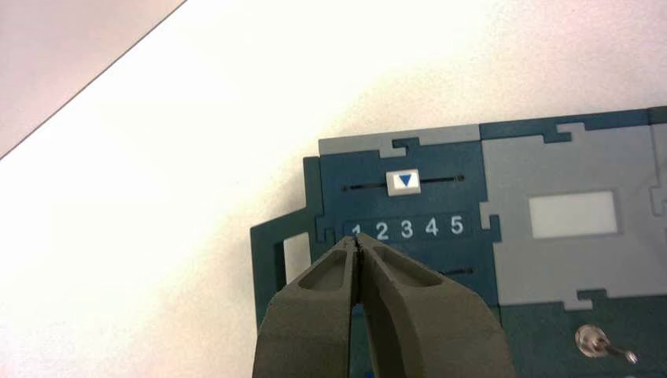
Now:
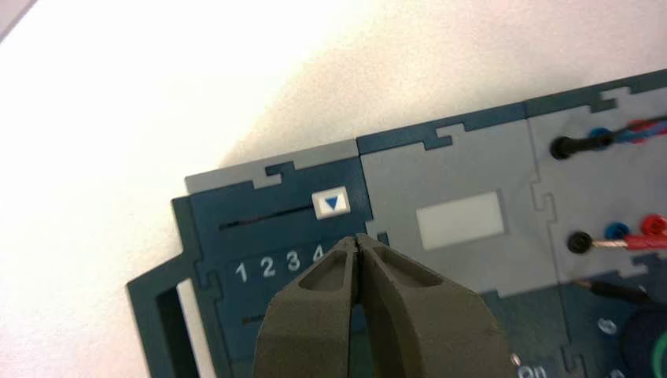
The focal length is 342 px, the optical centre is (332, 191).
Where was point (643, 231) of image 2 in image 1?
out of view
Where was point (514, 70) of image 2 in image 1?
[619, 94]
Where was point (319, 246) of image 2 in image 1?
[433, 219]
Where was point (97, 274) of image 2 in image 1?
[196, 233]
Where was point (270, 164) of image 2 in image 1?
[397, 138]
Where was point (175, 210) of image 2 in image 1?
[305, 168]
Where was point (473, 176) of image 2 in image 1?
[589, 173]
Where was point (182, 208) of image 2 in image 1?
[311, 166]
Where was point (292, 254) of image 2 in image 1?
[407, 223]
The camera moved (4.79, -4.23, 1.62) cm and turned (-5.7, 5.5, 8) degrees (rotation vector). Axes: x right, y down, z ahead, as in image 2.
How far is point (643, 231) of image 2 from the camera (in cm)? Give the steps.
In image 1: out of view, so can't triangulate
Estimated depth ~ 19.8 cm
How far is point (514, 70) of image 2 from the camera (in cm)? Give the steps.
In image 1: (619, 94)
Lens distortion: small
Corrected for the turn = (619, 94) rotated by (5.7, -5.5, -8) degrees = (559, 28)
Shift in x = 559 - 514 = 45 px
Pixels from centre = 559 - 332 = 227 px
Depth = (focal length * move right - pixels from centre * move ahead) / shift = (342 * 4.79 - 227 * 1.62) / 45 = (1638.18 - 367.74) / 45 = 1270.44 / 45 = 28.2 cm
